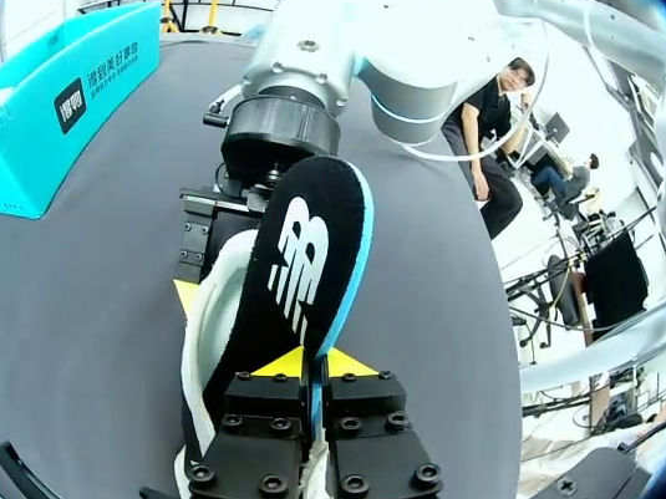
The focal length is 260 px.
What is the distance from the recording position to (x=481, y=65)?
9.99 inches

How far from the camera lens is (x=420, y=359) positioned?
262 mm

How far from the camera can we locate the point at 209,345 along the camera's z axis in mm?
143

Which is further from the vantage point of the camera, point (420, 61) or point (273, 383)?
point (420, 61)

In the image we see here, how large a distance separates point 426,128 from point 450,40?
0.392 feet

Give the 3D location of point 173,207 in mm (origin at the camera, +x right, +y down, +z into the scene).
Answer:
(-168, -45, 240)

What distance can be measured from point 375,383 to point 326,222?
63mm

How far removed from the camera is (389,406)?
0.072 meters

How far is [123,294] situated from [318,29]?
291mm

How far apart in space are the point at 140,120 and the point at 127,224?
0.194 m

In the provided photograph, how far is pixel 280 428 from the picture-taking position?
0.201ft

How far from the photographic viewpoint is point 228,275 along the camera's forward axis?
0.142m

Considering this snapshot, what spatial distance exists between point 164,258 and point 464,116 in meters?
1.402

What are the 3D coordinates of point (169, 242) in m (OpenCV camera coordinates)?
(-0.159, -0.007, 0.222)

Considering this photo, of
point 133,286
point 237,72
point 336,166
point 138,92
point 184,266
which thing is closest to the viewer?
point 336,166

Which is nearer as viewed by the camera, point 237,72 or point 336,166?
point 336,166

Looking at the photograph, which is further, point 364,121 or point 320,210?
point 364,121

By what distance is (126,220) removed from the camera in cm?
21.0

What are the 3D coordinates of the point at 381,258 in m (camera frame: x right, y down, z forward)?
(0.058, 0.010, 0.309)

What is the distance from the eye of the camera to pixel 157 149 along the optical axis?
0.867 feet

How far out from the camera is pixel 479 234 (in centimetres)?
42.3

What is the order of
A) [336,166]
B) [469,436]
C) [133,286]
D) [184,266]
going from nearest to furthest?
1. [336,166]
2. [184,266]
3. [133,286]
4. [469,436]

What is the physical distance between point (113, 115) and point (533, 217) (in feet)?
12.390
